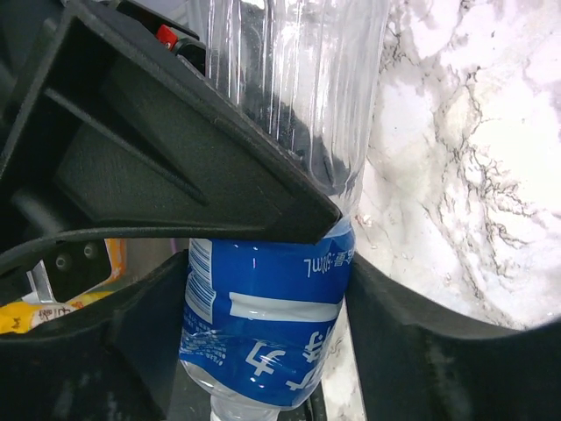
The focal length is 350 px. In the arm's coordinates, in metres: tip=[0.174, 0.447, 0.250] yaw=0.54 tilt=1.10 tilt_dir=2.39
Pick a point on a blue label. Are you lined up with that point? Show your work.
Blue label: at (262, 324)
Going straight down, the gripper lands at: (269, 258)
Offset right in the image ≈ 0.014 m (measured parallel to the ground, though from here the point appears left of the landing spot)
Offset up in the image ≈ -0.023 m
Image right, in the arm's axes = (cos(yaw), sin(yaw)) = (cos(0.54), sin(0.54)) = (0.858, 0.514)
Image up, in the arm's axes = (-sin(yaw), cos(yaw)) = (-0.514, 0.858)
Move = offset right * image right + offset up * image up = 0.014 * (0.858, 0.514) + (-0.023) * (-0.514, 0.858) = (0.024, -0.013) m
Target = tip + move = (0.174, 0.447) + (0.024, -0.013) = (0.198, 0.434) m
Distance to move = sqrt(0.024^2 + (-0.013)^2) = 0.027 m
Lined up (within 0.02 m)? 0.027 >= 0.02, so no
